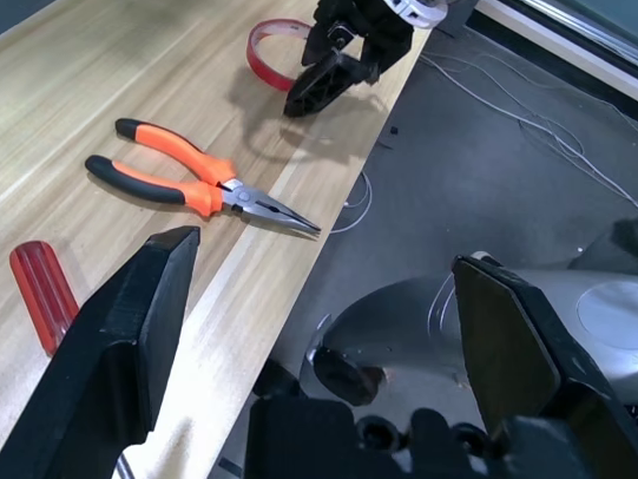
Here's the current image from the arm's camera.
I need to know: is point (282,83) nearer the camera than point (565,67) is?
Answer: Yes.
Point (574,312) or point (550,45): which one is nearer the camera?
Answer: point (574,312)
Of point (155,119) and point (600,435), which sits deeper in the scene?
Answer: Point (155,119).
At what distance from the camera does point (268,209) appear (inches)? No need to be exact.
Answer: Roughly 13 inches from the viewpoint.
